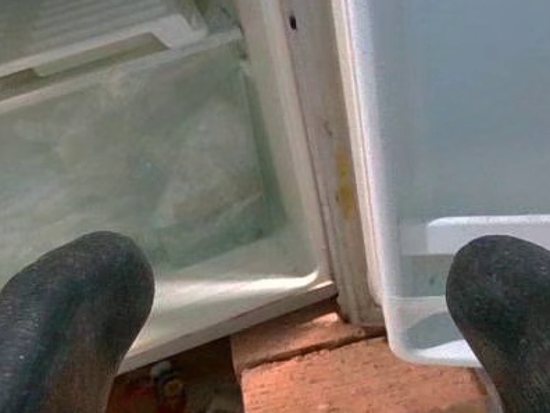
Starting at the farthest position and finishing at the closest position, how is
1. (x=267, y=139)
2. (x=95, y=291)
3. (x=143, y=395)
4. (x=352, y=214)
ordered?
(x=143, y=395) > (x=267, y=139) > (x=352, y=214) > (x=95, y=291)

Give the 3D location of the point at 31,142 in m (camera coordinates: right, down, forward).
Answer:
(-0.206, -0.054, 0.479)

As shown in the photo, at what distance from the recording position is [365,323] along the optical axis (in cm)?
51.1

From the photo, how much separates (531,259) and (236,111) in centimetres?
45.0

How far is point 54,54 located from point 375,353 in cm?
38.0

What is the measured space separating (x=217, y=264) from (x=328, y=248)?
0.450 feet

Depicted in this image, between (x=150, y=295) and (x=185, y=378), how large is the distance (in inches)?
27.86

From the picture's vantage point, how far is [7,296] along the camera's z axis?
0.231ft

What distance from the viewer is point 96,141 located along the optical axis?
49.6cm

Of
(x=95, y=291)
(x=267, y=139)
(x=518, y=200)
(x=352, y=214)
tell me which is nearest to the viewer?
(x=95, y=291)

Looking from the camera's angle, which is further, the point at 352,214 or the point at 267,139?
the point at 267,139

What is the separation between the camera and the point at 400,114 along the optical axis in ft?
0.998

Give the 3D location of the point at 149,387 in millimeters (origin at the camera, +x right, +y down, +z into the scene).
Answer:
(-165, 237, 733)

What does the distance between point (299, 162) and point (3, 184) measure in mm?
262

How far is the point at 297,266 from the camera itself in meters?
0.557

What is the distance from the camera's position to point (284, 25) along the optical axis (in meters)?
0.374

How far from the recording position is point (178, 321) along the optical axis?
0.538 meters

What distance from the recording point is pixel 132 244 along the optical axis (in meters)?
0.095

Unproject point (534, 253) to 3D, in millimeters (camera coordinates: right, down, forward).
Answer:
(40, 7, 86)

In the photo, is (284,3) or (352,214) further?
(352,214)

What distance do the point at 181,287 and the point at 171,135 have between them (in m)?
0.156

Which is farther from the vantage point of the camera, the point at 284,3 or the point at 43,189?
the point at 43,189

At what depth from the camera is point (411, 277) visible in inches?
14.27
